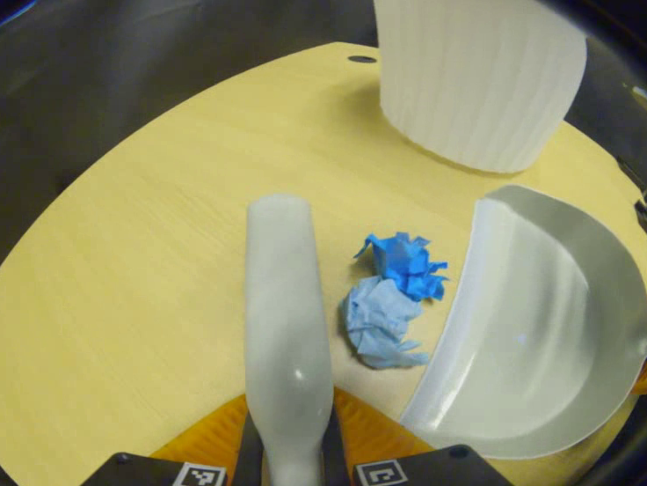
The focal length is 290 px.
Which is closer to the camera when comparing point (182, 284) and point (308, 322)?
point (308, 322)

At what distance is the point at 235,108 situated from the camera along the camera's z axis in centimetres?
33.6

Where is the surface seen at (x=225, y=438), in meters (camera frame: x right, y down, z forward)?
(-0.036, 0.087, 0.079)

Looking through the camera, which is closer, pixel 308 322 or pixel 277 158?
pixel 308 322

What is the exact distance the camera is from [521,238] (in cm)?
20.7

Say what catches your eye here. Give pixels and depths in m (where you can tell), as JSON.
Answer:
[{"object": "lighter blue paper ball", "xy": [377, 321], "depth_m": 0.153}, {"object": "dustpan", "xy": [542, 330]}, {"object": "broom", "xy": [282, 314], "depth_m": 0.114}, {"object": "bright blue paper ball", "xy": [404, 262], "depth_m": 0.166}]

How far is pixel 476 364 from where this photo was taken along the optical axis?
157 millimetres

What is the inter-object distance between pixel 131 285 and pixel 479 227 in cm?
30.1

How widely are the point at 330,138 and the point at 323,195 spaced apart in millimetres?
95

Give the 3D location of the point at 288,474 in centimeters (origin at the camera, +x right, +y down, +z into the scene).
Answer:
(-1.0, 11.0, 7.8)

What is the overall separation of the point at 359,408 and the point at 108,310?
21.3 cm

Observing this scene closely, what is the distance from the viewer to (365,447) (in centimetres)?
7.7

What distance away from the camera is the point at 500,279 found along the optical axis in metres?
0.189

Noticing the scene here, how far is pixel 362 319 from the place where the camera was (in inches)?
6.14

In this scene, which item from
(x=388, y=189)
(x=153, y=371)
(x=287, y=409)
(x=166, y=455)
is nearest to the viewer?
(x=166, y=455)

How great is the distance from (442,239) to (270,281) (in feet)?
0.494

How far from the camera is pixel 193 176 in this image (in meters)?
0.259

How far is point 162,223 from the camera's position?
8.87 inches
